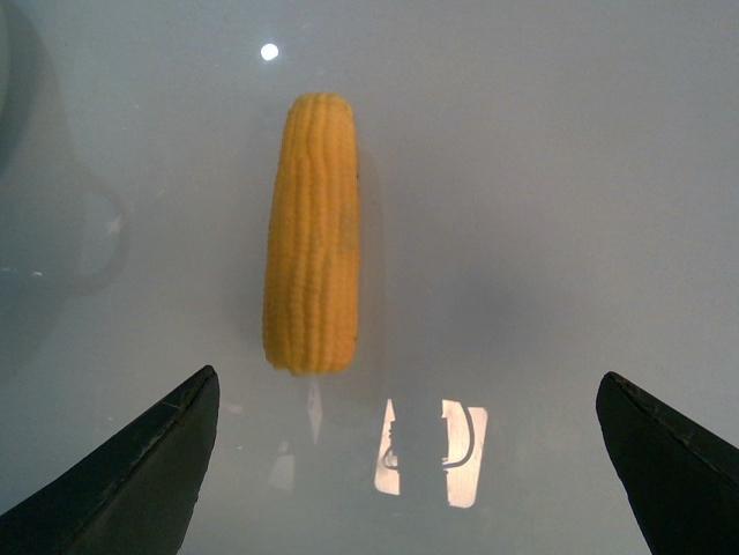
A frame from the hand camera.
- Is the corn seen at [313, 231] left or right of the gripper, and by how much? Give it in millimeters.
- Roughly 37 mm to the left.
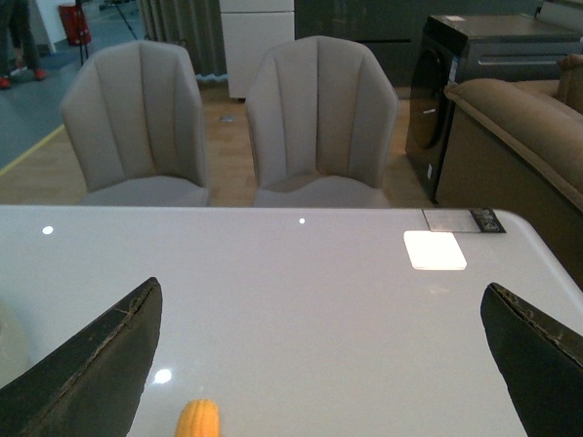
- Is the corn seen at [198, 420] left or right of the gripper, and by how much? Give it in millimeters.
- Roughly 95 mm to the left.
